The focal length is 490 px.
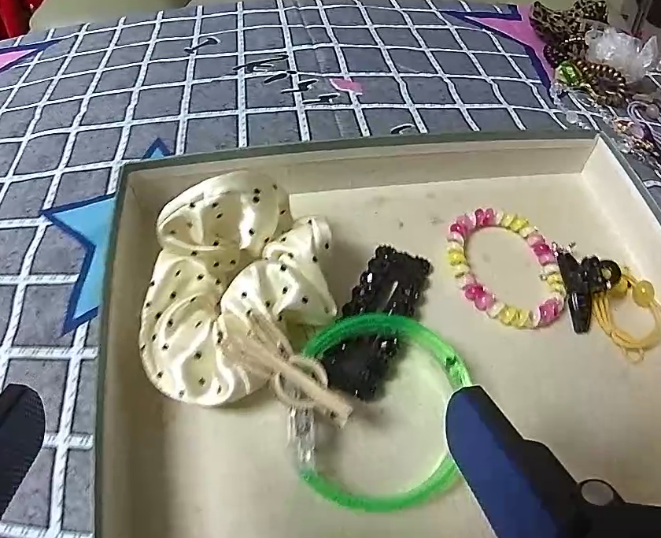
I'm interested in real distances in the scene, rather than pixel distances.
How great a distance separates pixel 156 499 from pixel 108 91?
0.292 metres

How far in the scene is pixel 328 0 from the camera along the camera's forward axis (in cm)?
43.0

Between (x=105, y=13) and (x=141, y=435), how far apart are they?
24.26 inches

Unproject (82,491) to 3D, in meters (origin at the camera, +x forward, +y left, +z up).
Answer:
(0.162, 0.095, -0.091)

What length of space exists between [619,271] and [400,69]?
23.0 cm

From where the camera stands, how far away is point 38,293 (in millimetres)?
214

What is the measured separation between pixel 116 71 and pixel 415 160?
25.2cm

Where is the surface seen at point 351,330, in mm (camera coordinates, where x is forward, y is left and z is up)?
(191, -8, -24)

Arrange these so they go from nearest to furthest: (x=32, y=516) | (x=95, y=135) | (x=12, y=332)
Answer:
1. (x=32, y=516)
2. (x=12, y=332)
3. (x=95, y=135)

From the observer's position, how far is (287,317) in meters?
0.187

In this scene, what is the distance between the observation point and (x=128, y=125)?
11.66 inches

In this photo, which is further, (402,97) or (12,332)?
(402,97)

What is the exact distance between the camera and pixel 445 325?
218 millimetres

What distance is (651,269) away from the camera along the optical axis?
0.243 m

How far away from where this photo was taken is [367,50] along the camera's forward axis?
1.214 ft

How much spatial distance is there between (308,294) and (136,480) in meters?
0.099

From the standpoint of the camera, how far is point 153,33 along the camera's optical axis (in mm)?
384

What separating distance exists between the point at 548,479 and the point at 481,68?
36.7 centimetres

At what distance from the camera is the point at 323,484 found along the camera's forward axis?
0.527 feet

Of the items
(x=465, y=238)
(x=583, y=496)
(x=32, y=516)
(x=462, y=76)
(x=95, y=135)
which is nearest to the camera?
(x=583, y=496)

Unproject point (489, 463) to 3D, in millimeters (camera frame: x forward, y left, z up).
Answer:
(90, -34, -39)

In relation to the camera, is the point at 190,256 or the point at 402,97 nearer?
the point at 190,256

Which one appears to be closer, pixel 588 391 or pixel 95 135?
pixel 588 391
